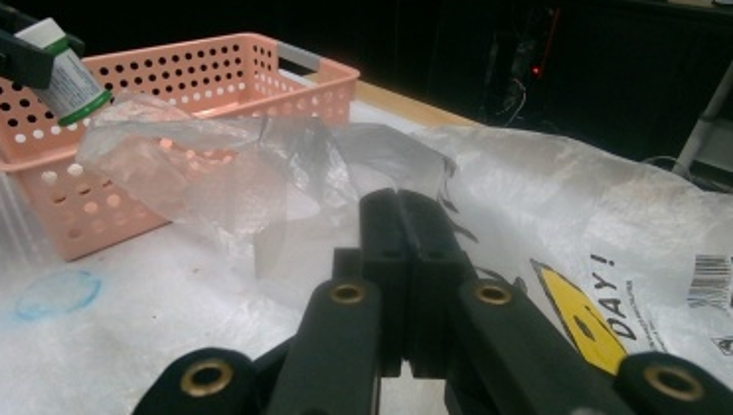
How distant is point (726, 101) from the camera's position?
131.6 centimetres

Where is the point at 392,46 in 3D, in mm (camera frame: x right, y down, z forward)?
(90, -574, 1538)

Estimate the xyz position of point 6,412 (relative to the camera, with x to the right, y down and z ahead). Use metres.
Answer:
(-0.180, 0.102, 0.210)

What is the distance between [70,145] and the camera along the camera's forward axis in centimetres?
43.9

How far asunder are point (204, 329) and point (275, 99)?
191mm

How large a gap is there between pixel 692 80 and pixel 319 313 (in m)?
1.715

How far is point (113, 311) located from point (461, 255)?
0.856ft

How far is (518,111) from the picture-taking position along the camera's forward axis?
196.4cm

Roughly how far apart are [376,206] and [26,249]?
0.324 metres

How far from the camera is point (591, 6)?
3.054 feet

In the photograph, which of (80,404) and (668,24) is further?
(668,24)

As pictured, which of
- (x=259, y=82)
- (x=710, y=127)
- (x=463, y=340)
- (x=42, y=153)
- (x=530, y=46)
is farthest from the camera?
(x=530, y=46)

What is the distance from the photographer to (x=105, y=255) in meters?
0.308

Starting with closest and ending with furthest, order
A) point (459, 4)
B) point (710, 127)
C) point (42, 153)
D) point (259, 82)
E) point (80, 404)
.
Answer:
point (80, 404)
point (42, 153)
point (259, 82)
point (710, 127)
point (459, 4)

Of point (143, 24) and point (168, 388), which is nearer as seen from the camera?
point (168, 388)

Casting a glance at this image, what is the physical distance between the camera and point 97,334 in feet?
0.823

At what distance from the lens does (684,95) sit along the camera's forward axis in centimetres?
140.1

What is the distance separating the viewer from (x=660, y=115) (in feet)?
4.872

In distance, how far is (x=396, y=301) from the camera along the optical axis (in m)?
0.082

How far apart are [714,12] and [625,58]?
0.820 m

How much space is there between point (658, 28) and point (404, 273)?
1.767 m

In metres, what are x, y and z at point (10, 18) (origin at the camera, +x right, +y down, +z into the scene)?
(-0.227, -0.121, 0.272)

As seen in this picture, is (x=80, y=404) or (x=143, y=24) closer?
(x=80, y=404)
